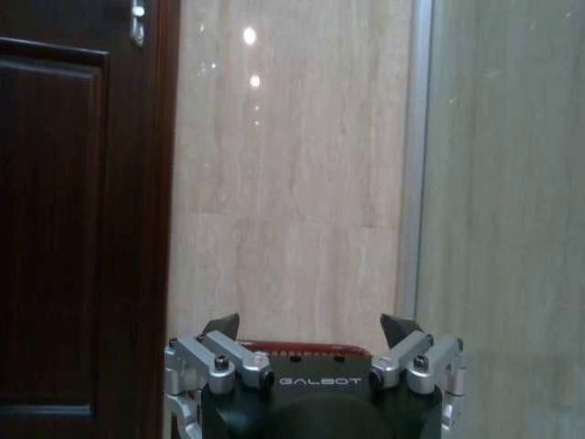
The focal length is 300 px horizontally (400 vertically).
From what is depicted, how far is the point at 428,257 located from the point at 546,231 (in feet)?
0.92

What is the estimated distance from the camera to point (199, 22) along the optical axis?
622mm

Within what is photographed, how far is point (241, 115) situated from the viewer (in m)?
0.63

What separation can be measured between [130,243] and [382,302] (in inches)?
23.64

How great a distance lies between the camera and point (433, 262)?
0.68 m

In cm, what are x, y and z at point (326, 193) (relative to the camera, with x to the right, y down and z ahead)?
(6.5, -5.2, 65.4)

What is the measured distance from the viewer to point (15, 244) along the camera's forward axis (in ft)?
2.25

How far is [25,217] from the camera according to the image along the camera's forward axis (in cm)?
68.6

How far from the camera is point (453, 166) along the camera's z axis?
0.71 metres

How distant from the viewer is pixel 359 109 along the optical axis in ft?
2.17

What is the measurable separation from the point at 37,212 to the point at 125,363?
0.34 metres

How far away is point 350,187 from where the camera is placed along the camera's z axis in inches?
25.98

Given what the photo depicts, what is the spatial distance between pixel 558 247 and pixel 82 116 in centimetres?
115.3

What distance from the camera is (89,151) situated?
0.70m

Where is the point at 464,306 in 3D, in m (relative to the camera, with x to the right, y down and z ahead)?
(0.395, 0.145, 0.698)

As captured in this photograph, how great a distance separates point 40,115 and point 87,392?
19.75 inches

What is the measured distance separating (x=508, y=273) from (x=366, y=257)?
0.975 ft

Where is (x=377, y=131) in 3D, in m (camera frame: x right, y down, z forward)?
(0.179, -0.158, 0.666)
